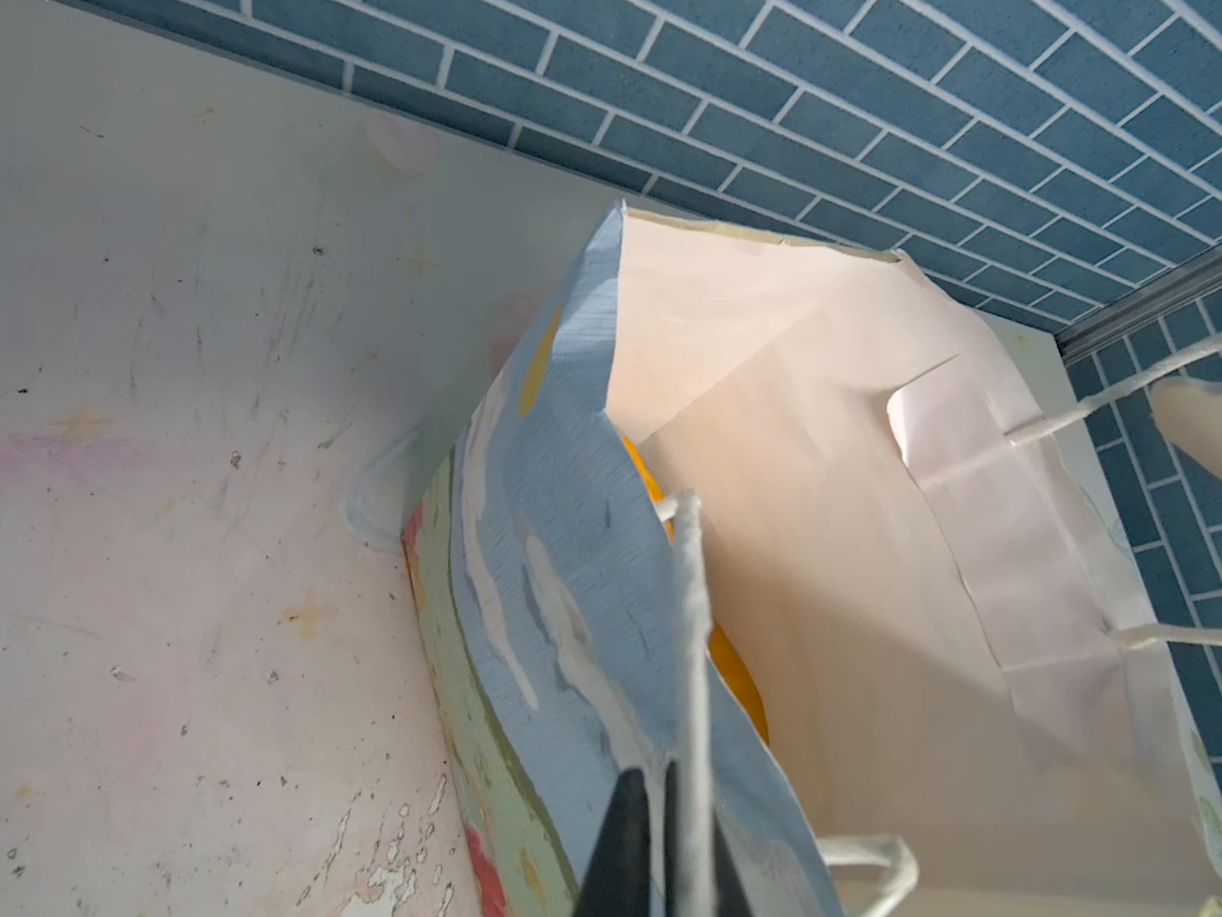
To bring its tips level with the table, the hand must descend eleven inches.
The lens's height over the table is fifteen inches.
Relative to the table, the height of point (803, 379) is nine inches.
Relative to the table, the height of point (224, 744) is zero inches.
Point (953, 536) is nine inches above the table.
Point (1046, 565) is ten inches above the table.
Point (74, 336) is zero inches above the table.
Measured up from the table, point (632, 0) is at five inches.
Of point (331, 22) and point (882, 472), point (882, 472) is higher.
